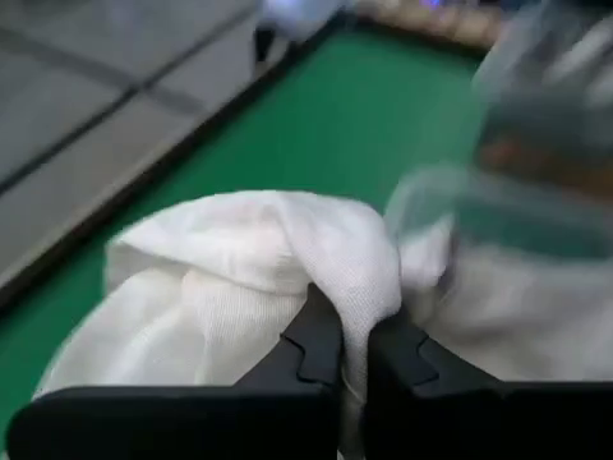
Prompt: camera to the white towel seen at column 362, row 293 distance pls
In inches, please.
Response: 3.4 inches

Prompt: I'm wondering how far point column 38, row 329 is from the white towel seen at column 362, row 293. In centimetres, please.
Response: 38.5 centimetres

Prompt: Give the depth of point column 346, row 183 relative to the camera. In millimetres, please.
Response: 471 millimetres

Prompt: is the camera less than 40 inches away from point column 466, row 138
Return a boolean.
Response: true

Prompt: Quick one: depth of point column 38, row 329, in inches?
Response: 14.4 inches

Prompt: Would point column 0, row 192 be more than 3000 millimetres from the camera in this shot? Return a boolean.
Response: false

